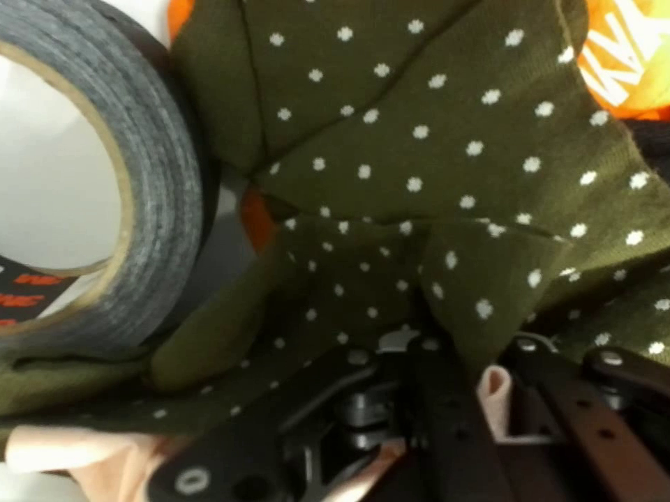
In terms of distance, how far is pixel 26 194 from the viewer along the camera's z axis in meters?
0.196

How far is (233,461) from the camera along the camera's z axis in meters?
0.088

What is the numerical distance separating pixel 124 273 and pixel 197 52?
0.068 metres

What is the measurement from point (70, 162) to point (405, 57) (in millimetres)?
129

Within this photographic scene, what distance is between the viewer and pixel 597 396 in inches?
3.85

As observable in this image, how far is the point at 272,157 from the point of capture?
0.162 meters

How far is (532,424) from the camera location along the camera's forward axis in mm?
104

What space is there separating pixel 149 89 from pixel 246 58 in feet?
0.098

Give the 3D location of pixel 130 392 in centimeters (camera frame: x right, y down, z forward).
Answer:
(-6.6, 4.6, 16.9)

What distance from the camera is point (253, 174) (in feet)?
0.540

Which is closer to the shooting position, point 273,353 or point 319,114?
point 319,114

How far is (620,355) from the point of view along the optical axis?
11.8 cm

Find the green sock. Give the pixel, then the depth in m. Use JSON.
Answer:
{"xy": [410, 153], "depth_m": 0.145}

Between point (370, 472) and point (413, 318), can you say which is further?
point (413, 318)

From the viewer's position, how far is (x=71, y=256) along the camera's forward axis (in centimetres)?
20.5

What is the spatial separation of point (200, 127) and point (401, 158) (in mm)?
61

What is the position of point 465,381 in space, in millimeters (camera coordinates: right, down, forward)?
(27, 27, 104)

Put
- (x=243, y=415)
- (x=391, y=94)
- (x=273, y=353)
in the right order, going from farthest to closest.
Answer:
(x=273, y=353)
(x=391, y=94)
(x=243, y=415)
